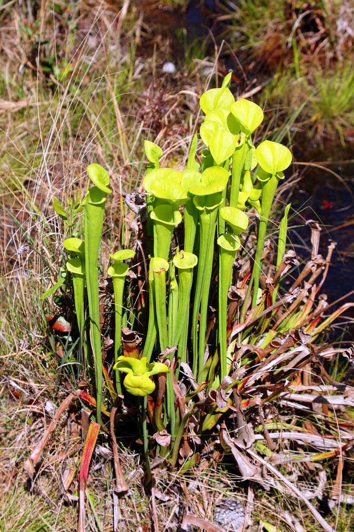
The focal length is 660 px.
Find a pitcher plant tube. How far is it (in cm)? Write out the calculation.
Pixel: (90, 266)
Edges: (95, 164), (101, 424)
Size in pixels = √((101 − 95)² + (424 − 164)²) = 260 px
Real size ≈ 48.0 cm
Depth = focal length × real size / size in pixels = 660 × 48.0 / 260 = 121.8 cm
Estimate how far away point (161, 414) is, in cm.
145.2
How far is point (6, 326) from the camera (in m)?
1.790
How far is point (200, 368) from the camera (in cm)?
150.9
